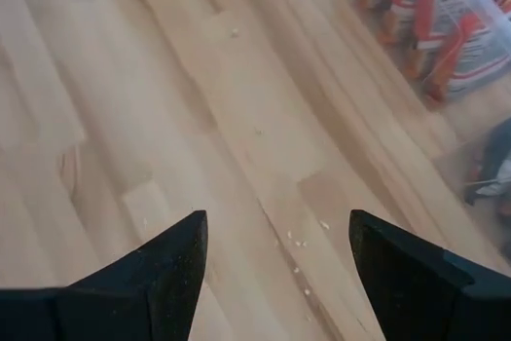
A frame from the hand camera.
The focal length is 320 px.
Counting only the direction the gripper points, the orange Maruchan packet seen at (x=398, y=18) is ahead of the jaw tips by 12.1 inches.
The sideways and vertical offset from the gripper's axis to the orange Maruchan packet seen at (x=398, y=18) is 6.2 inches to the right and 3.5 inches up.
